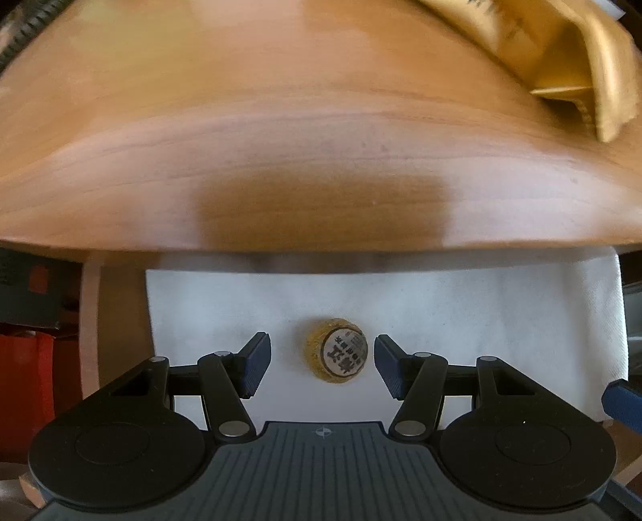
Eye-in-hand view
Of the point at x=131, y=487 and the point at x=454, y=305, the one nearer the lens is the point at x=131, y=487.
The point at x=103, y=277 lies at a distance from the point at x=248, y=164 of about 0.130 meters.
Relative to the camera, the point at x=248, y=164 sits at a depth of 0.046 meters.
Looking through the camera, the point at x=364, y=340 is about 0.172 meters away.
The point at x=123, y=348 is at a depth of 0.135 meters.
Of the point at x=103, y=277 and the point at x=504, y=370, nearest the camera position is the point at x=504, y=370.
